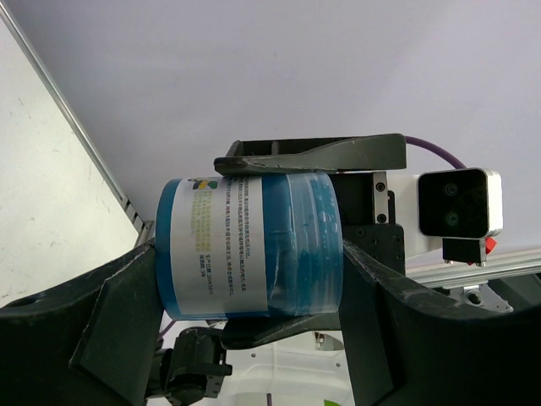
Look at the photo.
In this picture, how far from the camera is pixel <345, 106>? Give it in meters.
=> 0.517 m.
In this picture, how far from the camera is pixel <158, 287>? Give it in meters.
=> 0.127 m.
In this picture, how far from the camera is pixel <368, 98>? Give it in meters.
=> 0.508 m.
In this picture, how far from the camera is pixel <46, 133>? Give it in meters.
=> 0.401 m.
In this picture, how far from the camera is pixel <292, 226>? Give it in meters.
=> 0.122 m.
In this picture, how far from the camera is pixel <491, 154>? Give it in meters.
=> 0.578 m.
Give the depth of pixel <62, 239> relative to the camera. Give it in meters.
=> 0.395 m.
